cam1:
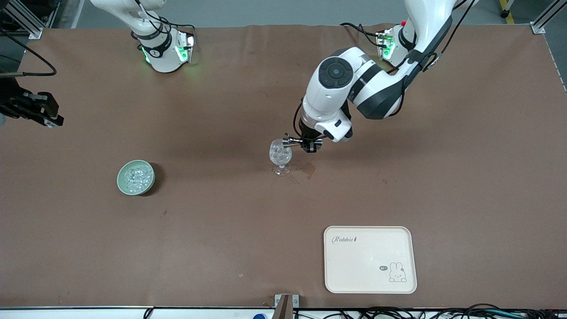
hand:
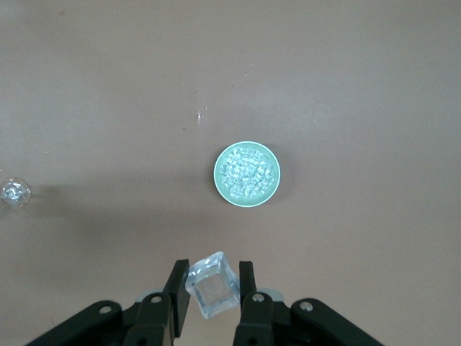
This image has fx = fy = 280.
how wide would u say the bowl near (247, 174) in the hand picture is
Width-wise, the bowl near (247, 174) in the hand picture comes in at 13.8 centimeters.
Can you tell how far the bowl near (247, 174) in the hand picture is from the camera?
The bowl near (247, 174) in the hand picture appears at a camera distance of 59.5 centimeters.
